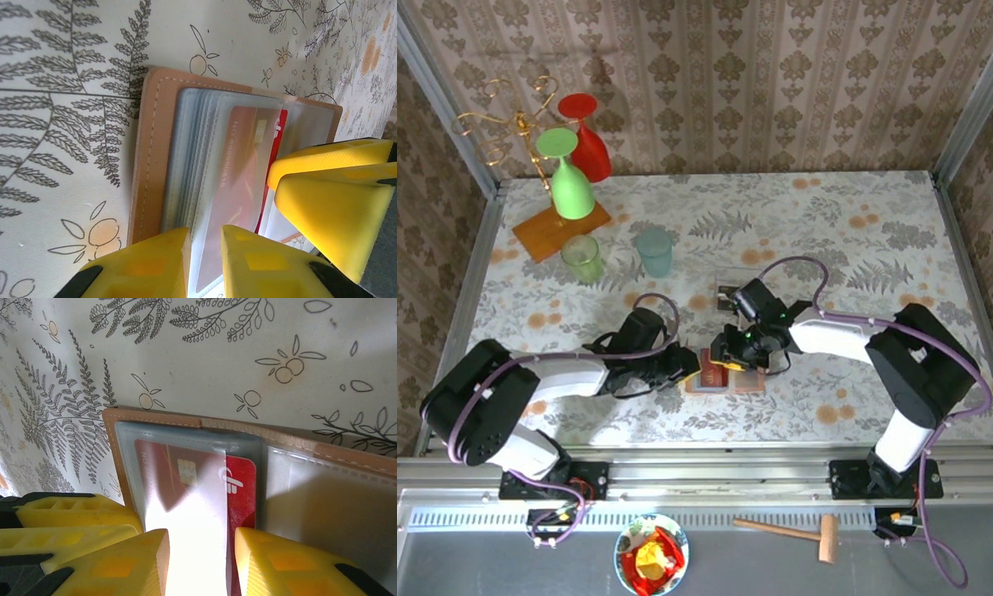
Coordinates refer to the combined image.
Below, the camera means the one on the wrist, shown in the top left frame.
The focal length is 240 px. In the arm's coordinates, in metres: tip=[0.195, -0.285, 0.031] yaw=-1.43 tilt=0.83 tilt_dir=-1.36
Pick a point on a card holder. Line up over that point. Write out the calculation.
Card holder: at (152, 155)
Going straight down, the gripper lands at: (197, 233)
Error right in the image ≈ -0.013 m
Error up in the image ≈ 0.036 m
Image right, in the arm's axes = (cos(yaw), sin(yaw)) = (cos(-1.43), sin(-1.43)) = (0.140, -0.990)
Image up, in the arm's axes = (-sin(yaw), cos(yaw)) = (0.990, 0.140)
Move = error right × image right + error up × image up = -0.013 × (0.140, -0.990) + 0.036 × (0.990, 0.140) = (0.034, 0.018) m
New position = tip + move = (0.195, -0.285) + (0.034, 0.018) = (0.229, -0.267) m
Length of the move = √(0.034² + 0.018²) = 0.038 m
Already lined up (within 0.02 m)? 0.038 ≥ 0.02, so no
